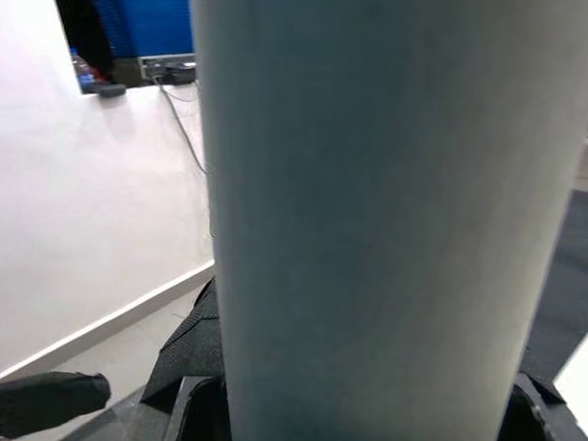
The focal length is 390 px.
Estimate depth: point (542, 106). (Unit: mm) ~42 mm
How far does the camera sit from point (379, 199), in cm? ~4.4 cm
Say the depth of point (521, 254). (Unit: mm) ~48 mm
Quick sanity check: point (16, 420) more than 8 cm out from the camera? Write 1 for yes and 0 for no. 1
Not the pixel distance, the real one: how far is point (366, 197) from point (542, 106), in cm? ~2.1 cm
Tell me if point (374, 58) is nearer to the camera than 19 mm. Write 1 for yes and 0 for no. 0
